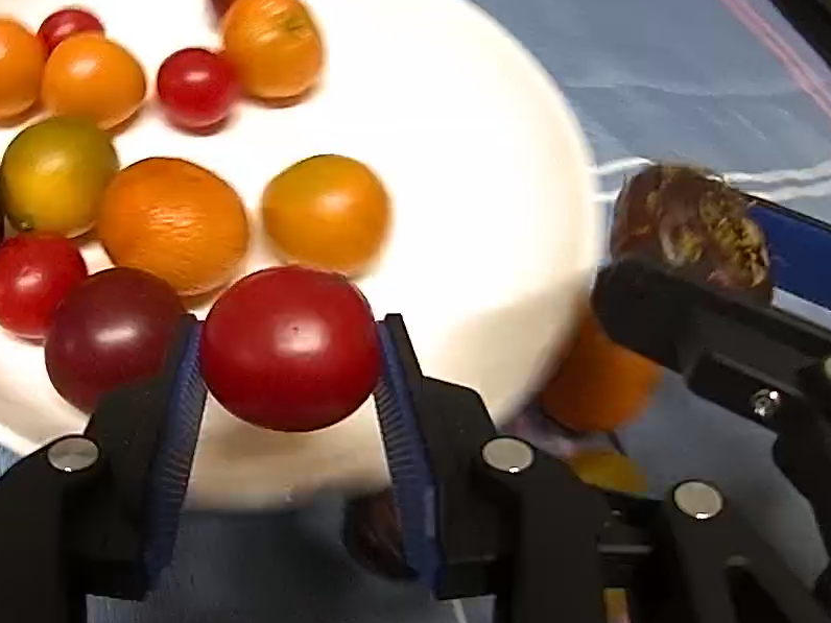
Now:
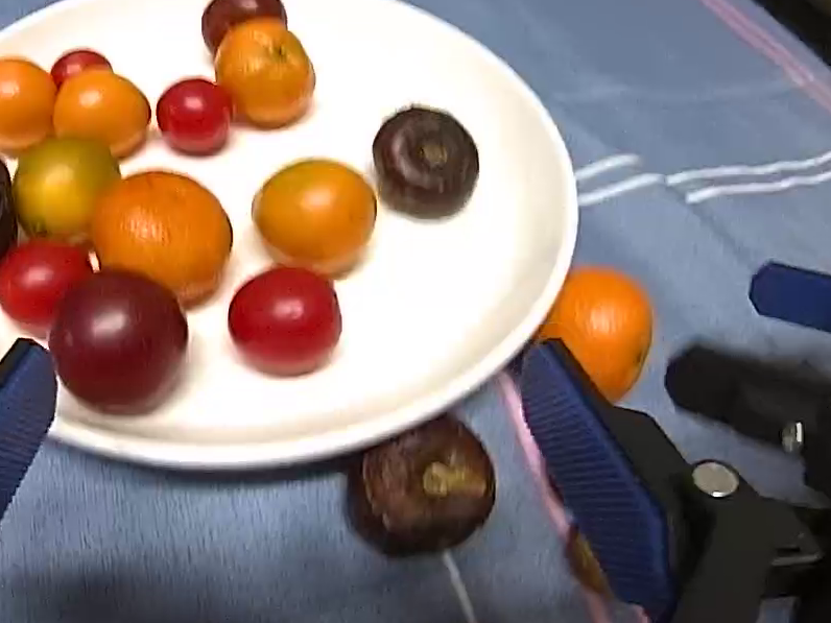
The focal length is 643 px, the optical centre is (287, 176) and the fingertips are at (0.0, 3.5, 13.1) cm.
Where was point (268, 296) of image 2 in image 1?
[281, 310]
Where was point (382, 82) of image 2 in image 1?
[397, 59]
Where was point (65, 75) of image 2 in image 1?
[55, 37]
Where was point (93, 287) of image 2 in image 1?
[95, 306]
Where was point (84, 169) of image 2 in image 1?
[80, 159]
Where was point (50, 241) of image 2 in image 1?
[41, 237]
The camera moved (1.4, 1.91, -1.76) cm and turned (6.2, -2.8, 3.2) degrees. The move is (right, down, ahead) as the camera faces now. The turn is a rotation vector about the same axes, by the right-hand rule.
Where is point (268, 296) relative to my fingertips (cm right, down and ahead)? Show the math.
Match in image 1: (281, 310)
Lens distortion: small
Corrected for the turn = (281, 310) rotated by (-6.2, 2.8, -3.2) degrees = (322, 384)
Shift in y = 384 - 296 = 88 px
Pixels from centre = 384 - 176 = 208 px
Depth = (focal length * move down - pixels from centre * move ahead) / shift = (643 * 1.91 - 208 * (-1.76)) / 88 = (1228.13 - (-366.08)) / 88 = 1594.21 / 88 = 18.1 cm
Right of the camera = (x - centre x) * depth / focal length = (268 - 287) * 18.1 / 643 = -0.5 cm
Down from the camera = (y - centre y) * depth / focal length = (296 - 176) * 18.1 / 643 = 3.4 cm
From the fingertips = (right, down, depth) - fingertips = (-0.5, 3.4, 18.1) - (0.0, 3.5, 13.1) = (-0.5, -0.1, 5.0) cm
Is that point where the fingertips would close? no
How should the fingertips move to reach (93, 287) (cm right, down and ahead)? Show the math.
Match in image 1: (95, 306)
Lens distortion: small
Corrected for the turn = (95, 306) rotated by (-6.2, 2.8, -3.2) degrees = (133, 388)
Shift in y = 388 - 287 = 101 px
Pixels from centre = 388 - 176 = 212 px
Depth = (focal length * move down - pixels from centre * move ahead) / shift = (643 * 1.91 - 212 * (-1.76)) / 101 = (1228.13 - (-373.12)) / 101 = 1601.25 / 101 = 15.9 cm
Right of the camera ~ -5.0 cm
Down from the camera ~ 2.8 cm
From the fingertips = (right, down, depth) - fingertips = (-5.0, 2.8, 15.9) - (0.0, 3.5, 13.1) = (-5.0, -0.7, 2.8) cm
Is that point where the fingertips would close? no
